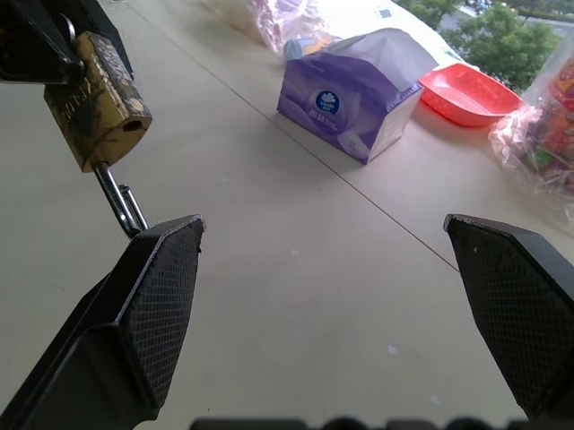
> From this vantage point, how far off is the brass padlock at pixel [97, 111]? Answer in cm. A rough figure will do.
10 cm
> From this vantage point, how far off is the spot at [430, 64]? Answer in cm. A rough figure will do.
34 cm
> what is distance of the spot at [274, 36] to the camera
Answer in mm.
498 mm
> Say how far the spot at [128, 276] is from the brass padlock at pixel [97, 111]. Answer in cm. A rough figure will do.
6 cm
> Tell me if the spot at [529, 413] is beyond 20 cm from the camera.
No
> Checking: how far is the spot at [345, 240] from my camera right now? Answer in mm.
283 mm
